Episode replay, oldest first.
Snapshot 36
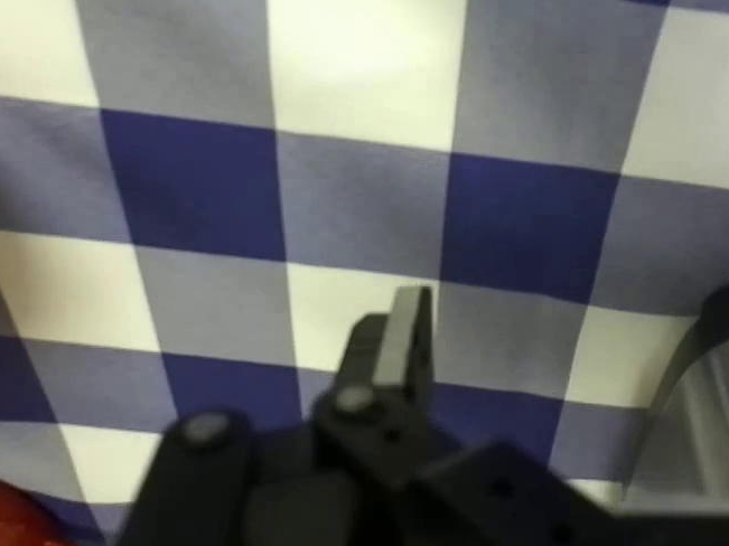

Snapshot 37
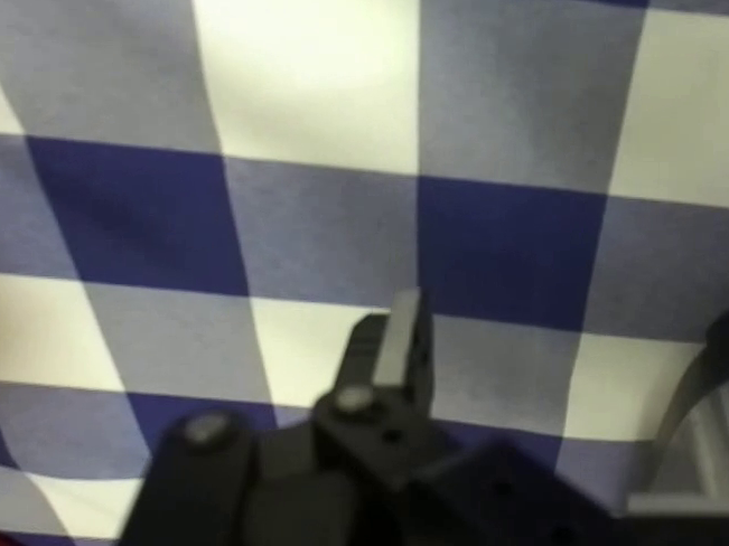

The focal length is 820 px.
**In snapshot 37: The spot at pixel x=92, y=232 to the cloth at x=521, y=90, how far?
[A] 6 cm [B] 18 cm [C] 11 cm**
C

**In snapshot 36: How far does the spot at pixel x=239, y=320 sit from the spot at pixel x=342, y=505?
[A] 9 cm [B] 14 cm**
B

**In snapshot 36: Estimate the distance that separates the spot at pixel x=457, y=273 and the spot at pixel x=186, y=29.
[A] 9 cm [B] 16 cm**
A

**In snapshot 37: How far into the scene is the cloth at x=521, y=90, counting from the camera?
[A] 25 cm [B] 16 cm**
B

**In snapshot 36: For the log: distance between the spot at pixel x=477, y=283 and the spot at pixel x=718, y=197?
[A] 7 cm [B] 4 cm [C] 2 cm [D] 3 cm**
A

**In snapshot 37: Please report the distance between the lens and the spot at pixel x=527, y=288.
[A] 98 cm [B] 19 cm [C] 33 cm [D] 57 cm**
B

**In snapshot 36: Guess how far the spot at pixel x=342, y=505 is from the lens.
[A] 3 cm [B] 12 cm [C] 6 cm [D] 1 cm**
B

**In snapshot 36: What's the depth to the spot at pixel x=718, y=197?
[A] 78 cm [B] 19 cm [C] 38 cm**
B

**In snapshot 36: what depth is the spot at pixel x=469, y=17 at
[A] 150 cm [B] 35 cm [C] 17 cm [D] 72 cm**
C

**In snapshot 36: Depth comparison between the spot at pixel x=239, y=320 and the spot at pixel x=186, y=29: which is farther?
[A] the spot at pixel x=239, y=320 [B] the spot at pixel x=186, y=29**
A

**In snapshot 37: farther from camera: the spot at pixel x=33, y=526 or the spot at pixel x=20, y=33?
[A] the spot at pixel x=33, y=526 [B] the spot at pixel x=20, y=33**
A

